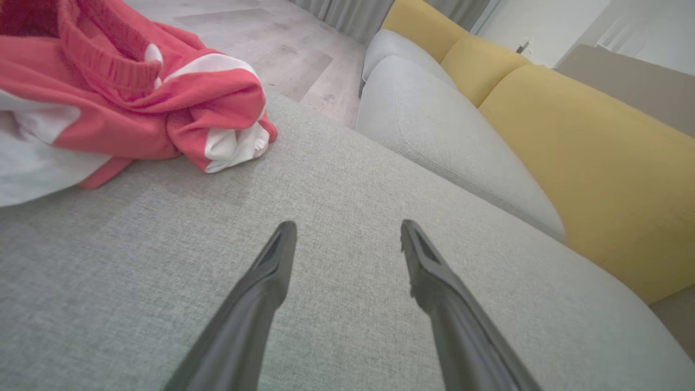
1. Checking: how far is the garment at pixel (136, 103) from the spot at pixel (373, 23)? Use a full sentence.
The spot at pixel (373, 23) lies at a distance from the garment at pixel (136, 103) of about 3612 mm.
2. From where this photo was taken, how far away is the garment at pixel (136, 103)? Use a full sentence.
In camera coordinates, the garment at pixel (136, 103) has a depth of 144 mm.
3. From where this photo was taken, how far away is the spot at pixel (418, 80)? Use a full sentence.
As far as I can tell, the spot at pixel (418, 80) is 992 mm from the camera.
4. Work out which of the spot at pixel (405, 168) and the spot at pixel (330, 104) is closer to the camera. Use a full sentence.
The nearer to the camera, of the spot at pixel (405, 168) and the spot at pixel (330, 104), is the spot at pixel (405, 168).
5. For my depth test, please say which of the spot at pixel (94, 362) and the spot at pixel (600, 119) is the farther object. Use a full sentence.
Between the spot at pixel (94, 362) and the spot at pixel (600, 119), the object deeper in the scene is the spot at pixel (600, 119).
